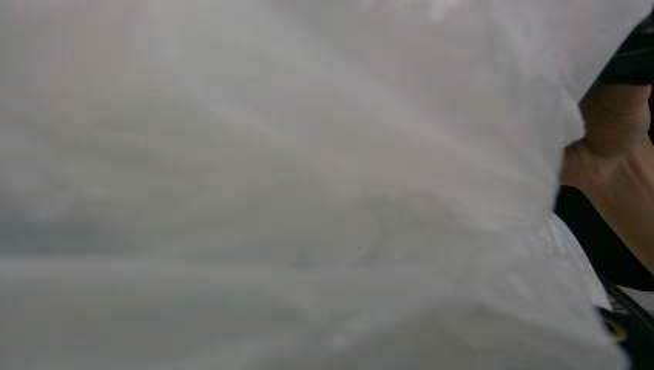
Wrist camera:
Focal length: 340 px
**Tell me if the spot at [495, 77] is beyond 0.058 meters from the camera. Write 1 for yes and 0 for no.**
1

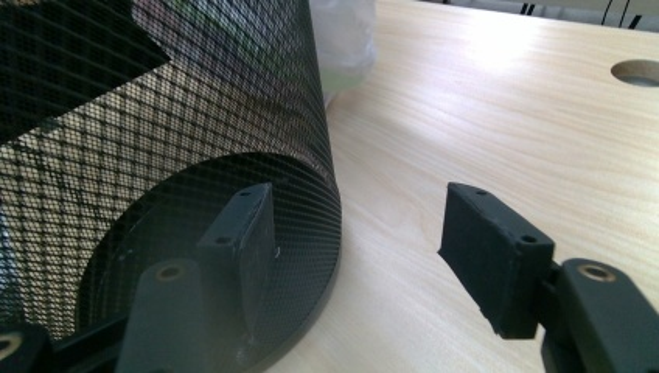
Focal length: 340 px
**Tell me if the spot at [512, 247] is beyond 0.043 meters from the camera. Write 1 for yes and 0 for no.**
1

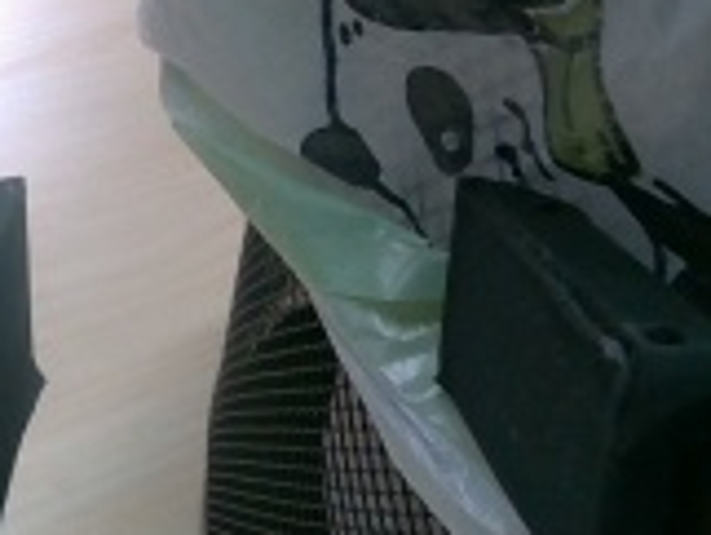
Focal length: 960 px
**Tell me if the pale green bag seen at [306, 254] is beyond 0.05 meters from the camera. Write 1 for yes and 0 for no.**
1

